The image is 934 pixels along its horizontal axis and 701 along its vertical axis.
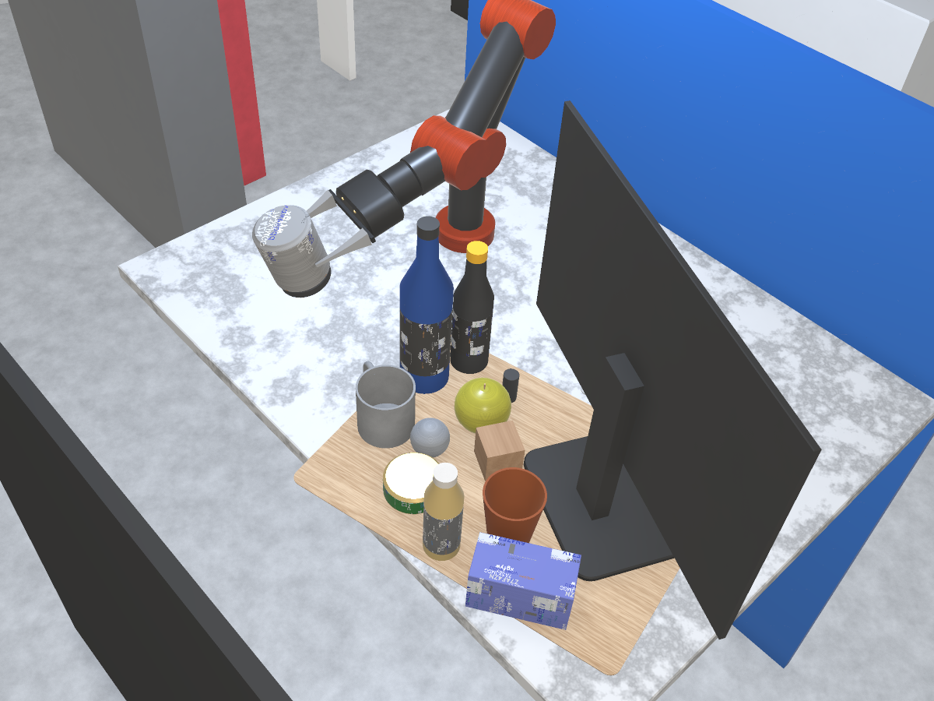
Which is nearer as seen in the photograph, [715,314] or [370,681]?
[715,314]

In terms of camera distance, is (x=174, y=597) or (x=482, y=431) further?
(x=482, y=431)

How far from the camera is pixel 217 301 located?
1.599 metres

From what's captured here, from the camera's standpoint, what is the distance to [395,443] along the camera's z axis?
140.6 cm

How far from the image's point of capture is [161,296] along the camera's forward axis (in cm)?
160.2

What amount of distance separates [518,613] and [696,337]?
444mm

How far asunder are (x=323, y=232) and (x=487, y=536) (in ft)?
2.384

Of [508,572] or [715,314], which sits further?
[508,572]

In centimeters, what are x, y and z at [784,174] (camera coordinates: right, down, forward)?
(49.9, -27.6, 153.7)

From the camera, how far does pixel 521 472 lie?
50.12 inches

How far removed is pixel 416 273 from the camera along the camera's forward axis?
1.334 m

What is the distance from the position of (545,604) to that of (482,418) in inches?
11.62

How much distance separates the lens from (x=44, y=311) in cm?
281.5

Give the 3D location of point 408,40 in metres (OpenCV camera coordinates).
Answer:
(-0.238, -1.255, 3.955)

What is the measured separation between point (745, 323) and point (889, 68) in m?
0.973

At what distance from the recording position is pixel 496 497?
129.6cm

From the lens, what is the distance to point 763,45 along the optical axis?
1453mm
